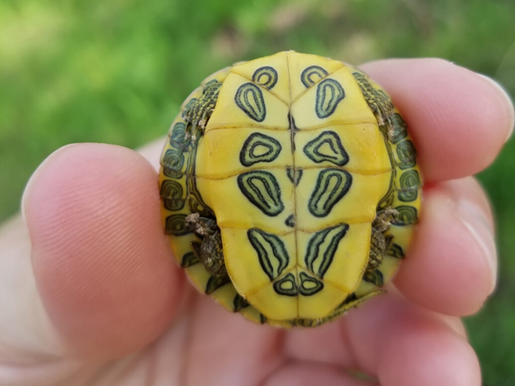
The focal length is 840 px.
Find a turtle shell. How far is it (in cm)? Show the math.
Position in the image: (289, 189)
Edges: (279, 53), (299, 324)
Size in the image = sqrt((299 - 279)^2 + (324 - 53)^2) = 272 px
True size ≈ 3.2 cm
Distance from the camera = focal length * true size / size in the image = 840 * 3.2 / 272 = 9.9 cm
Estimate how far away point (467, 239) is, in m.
0.112
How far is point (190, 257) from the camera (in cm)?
10.9
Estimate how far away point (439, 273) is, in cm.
11.2
